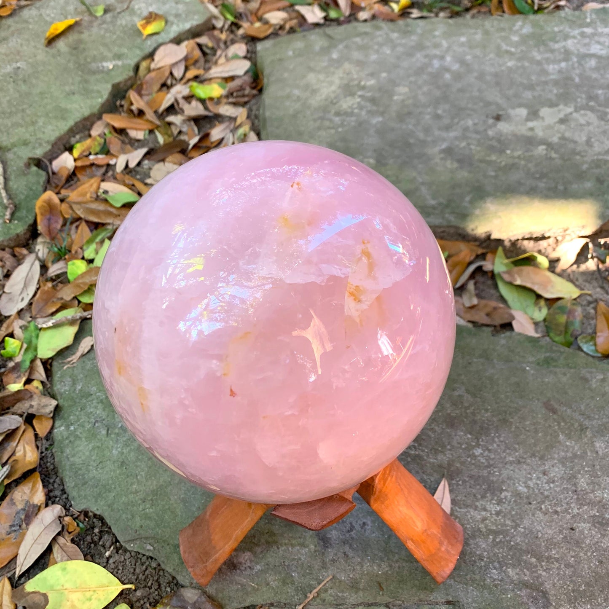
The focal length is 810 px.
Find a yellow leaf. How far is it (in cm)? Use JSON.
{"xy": [541, 282], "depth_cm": 60.9}
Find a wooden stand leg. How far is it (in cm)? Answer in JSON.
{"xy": [414, 519], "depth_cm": 48.0}
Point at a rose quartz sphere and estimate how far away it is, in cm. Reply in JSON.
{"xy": [273, 321], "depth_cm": 37.2}
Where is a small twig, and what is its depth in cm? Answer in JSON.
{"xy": [63, 320], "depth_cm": 60.5}
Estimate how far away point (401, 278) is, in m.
0.389
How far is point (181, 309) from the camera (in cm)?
37.8
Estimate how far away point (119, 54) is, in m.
0.764
